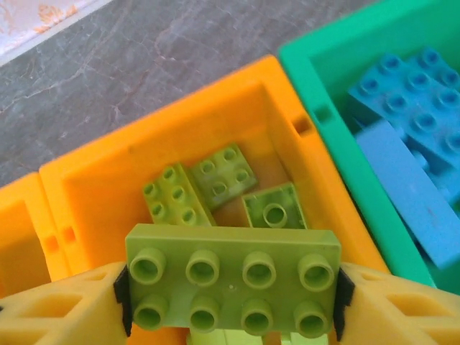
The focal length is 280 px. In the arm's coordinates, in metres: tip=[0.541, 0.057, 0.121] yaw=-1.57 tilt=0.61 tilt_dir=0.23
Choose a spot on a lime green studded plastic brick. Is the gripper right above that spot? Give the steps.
Lime green studded plastic brick: pixel (205, 279)
Where the gripper would land: (234, 275)
Gap right in the picture ≈ -0.006 m
Gap up in the picture ≈ 0.002 m
Picture right, in the arm's axes = (cos(yaw), sin(yaw)) = (cos(-1.57), sin(-1.57)) = (0.001, -1.000)
Picture up, in the arm's axes = (-sin(yaw), cos(yaw)) = (1.000, 0.001)
Move = gap right × picture right + gap up × picture up = -0.006 × (0.001, -1.000) + 0.002 × (1.000, 0.001) = (0.002, 0.006) m
Goal = tip + move = (0.541, 0.057) + (0.002, 0.006) = (0.543, 0.063) m
Length of the move = √(0.002² + 0.006²) = 0.006 m
Lined up (within 0.02 m)? 0.006 < 0.02, so yes
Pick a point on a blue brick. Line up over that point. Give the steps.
Blue brick: pixel (425, 211)
Where the gripper would land: (234, 275)
Gap right in the picture ≈ 0.076 m
Gap up in the picture ≈ 0.022 m
Picture right, in the arm's axes = (cos(yaw), sin(yaw)) = (cos(-1.57), sin(-1.57)) = (0.001, -1.000)
Picture up, in the arm's axes = (-sin(yaw), cos(yaw)) = (1.000, 0.001)
Move = gap right × picture right + gap up × picture up = 0.076 × (0.001, -1.000) + 0.022 × (1.000, 0.001) = (0.022, -0.076) m
Goal = tip + move = (0.541, 0.057) + (0.022, -0.076) = (0.563, -0.019) m
Length of the move = √(0.022² + (-0.076)²) = 0.079 m
Lined up before moving (within 0.02 m)? 0.079 ≥ 0.02, so no
